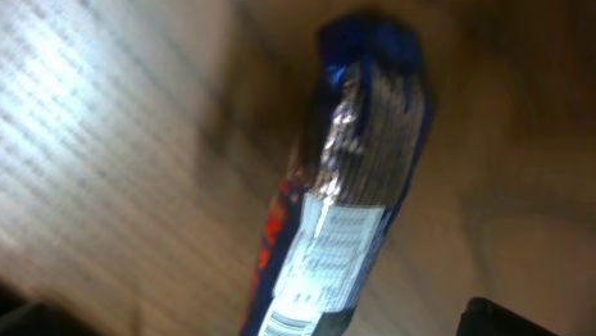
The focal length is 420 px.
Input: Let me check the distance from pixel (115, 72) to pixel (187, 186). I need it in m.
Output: 0.045
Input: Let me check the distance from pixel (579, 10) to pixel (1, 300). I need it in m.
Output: 0.231
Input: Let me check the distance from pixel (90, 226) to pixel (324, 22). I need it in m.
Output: 0.109
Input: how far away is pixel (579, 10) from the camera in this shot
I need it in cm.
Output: 13.0
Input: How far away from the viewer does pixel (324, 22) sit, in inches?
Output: 4.9
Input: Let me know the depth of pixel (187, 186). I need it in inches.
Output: 5.7
